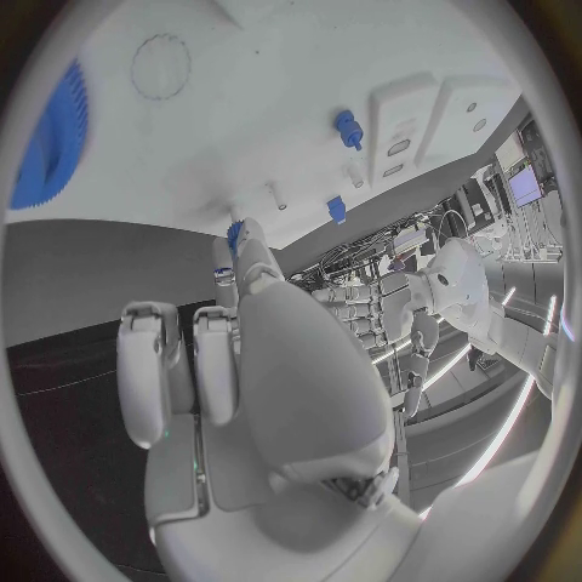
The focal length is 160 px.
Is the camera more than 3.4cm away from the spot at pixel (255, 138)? yes
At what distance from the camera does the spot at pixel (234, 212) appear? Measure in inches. Somewhere near 5.1in.
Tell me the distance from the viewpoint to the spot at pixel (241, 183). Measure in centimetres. Somewhere near 10.8cm.
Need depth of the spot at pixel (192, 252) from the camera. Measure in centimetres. Depth: 16.8cm.
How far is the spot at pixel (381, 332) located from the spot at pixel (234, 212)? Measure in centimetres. I get 24.1cm.
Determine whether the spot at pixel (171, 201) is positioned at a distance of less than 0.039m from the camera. no
